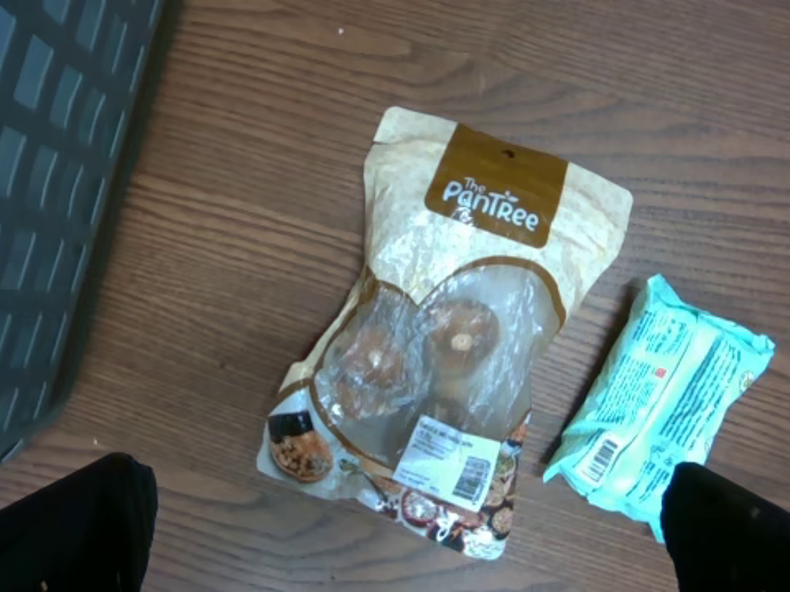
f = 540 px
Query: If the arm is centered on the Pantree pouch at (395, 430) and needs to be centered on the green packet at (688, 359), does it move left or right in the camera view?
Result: right
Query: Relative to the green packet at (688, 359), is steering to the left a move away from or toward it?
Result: away from
